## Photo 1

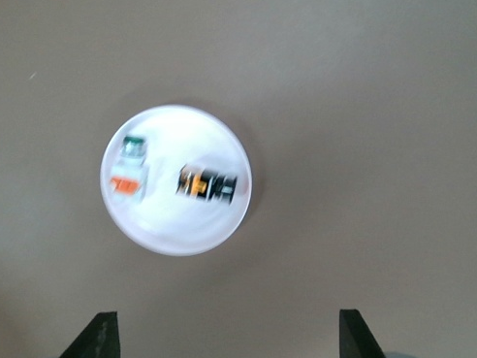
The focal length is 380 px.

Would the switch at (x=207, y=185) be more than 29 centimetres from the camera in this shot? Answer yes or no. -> yes
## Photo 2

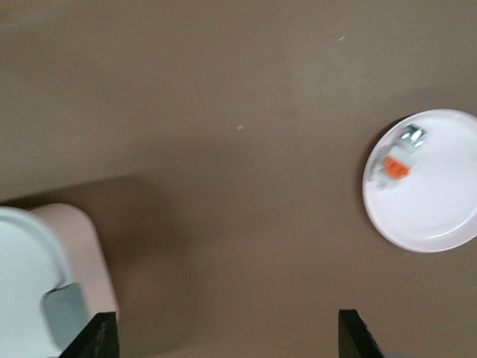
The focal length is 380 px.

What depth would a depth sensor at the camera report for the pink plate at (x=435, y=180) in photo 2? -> about 48.6 centimetres
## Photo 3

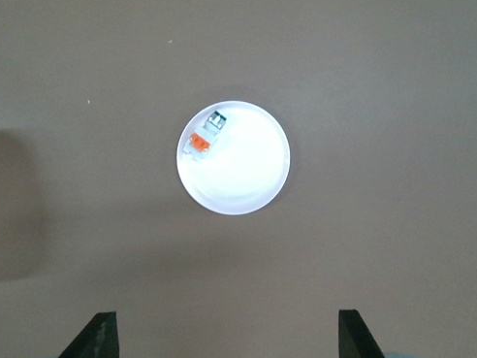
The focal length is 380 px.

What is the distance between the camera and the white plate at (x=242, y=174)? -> about 63.0 centimetres
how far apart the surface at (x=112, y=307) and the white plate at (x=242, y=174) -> about 32.6 centimetres
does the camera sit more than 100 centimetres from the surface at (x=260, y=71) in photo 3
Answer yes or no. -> no
